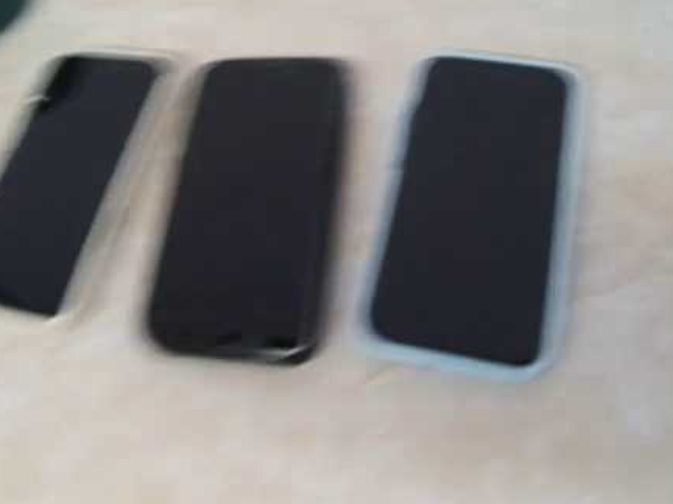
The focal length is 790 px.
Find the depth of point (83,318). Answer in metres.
0.332 metres from the camera.
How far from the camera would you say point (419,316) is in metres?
Point (419,316) sits about 0.301 metres away.
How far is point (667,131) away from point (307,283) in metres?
Best guess: 0.176 metres.
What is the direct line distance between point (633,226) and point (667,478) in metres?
0.106 metres
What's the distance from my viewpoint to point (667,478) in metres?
I'd say 0.271 metres.
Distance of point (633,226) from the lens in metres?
Approximately 0.321 metres.
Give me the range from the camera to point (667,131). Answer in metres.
Approximately 0.342 metres.
